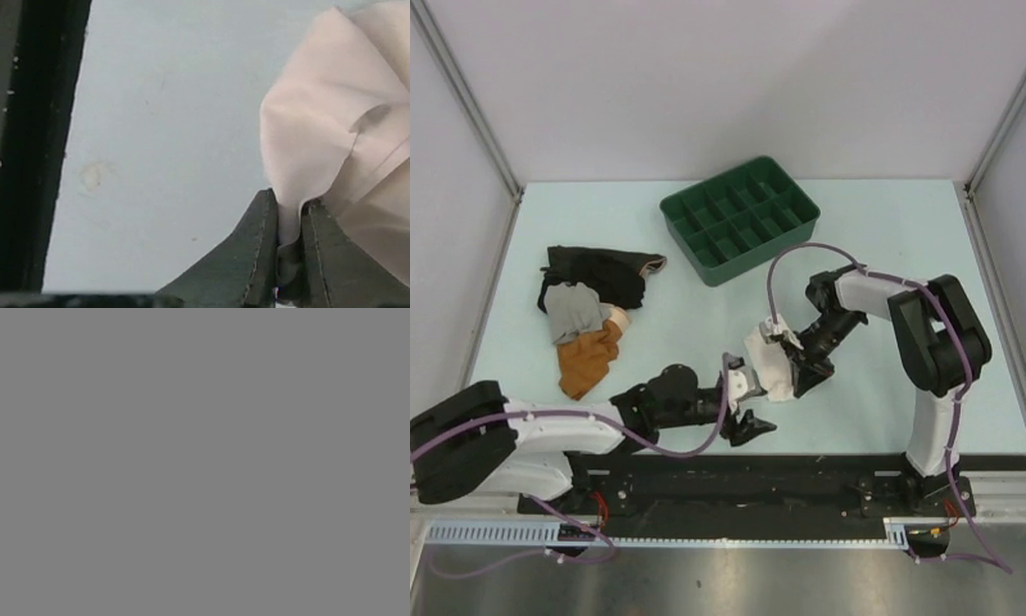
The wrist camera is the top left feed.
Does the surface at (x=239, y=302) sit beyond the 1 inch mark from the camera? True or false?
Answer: True.
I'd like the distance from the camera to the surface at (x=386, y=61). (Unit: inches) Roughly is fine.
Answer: 5 inches.
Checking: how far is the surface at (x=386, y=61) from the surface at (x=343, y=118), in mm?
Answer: 20 millimeters.
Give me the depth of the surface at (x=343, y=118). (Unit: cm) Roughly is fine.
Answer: 14 centimeters.
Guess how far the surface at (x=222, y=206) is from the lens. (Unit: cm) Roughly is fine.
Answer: 18 centimeters.
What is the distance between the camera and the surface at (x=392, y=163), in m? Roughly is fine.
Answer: 0.13 meters.
